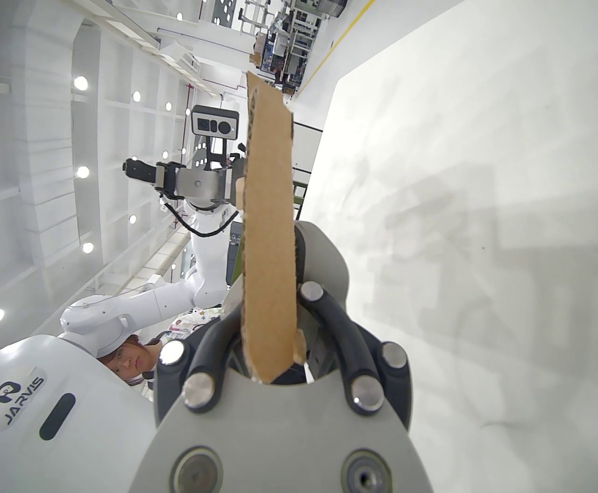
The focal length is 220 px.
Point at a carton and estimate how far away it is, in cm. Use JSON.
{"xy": [268, 210], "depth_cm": 8.0}
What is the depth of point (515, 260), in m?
0.126
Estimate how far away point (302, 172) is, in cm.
159.5
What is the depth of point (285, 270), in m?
0.079
